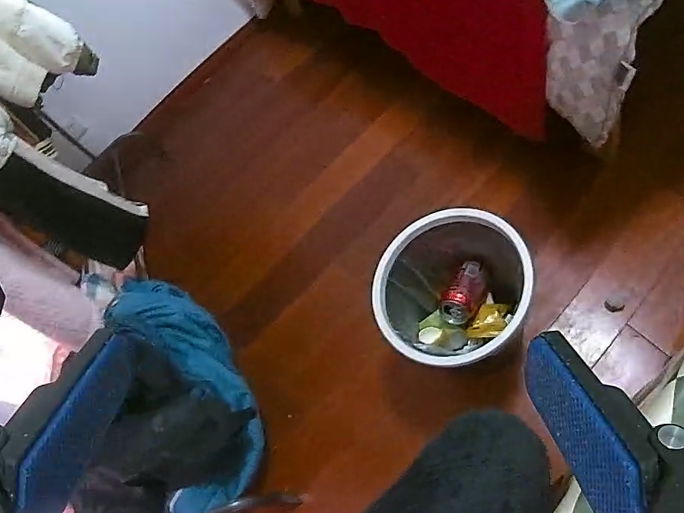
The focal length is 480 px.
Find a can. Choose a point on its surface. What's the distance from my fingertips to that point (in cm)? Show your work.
Where the fingertips would meet: pixel (340, 331), depth ≈ 12.9 cm
Can: pixel (465, 295), depth ≈ 76.6 cm
Ahead = object depth - fingertip depth = 76.6 - 12.9 = 63.7 cm
Right of the fingertips ≈ 21.3 cm
Down from the fingertips ≈ 12.3 cm
Distance = sqrt(ahead^2 + right^2 + down^2) = sqrt(63.7^2 + 21.3^2 + 12.3^2) = 68.3 cm
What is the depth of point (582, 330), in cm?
80.8
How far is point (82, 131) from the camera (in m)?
1.717
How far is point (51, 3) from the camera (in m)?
1.399
